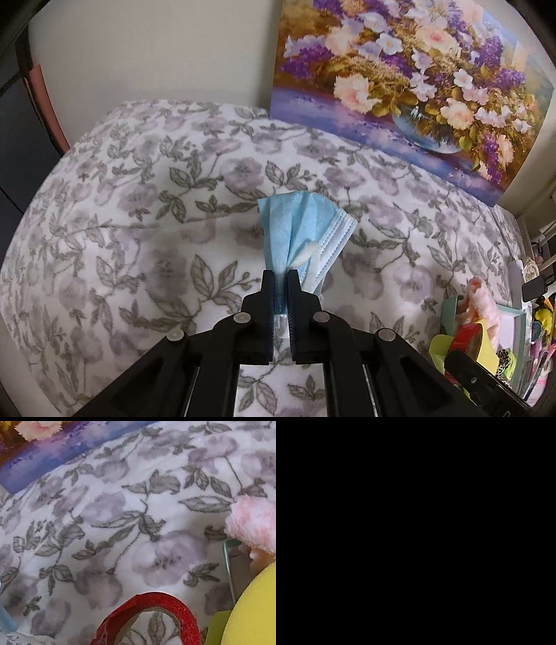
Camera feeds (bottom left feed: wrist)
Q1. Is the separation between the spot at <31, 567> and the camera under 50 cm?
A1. yes

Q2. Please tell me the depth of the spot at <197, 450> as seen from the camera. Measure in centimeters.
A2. 30.0 cm

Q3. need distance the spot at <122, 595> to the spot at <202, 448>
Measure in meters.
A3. 0.210 m

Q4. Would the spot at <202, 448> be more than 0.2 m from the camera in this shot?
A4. yes

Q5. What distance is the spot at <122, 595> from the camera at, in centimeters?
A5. 23.9 cm

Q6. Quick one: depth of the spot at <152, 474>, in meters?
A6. 0.311 m

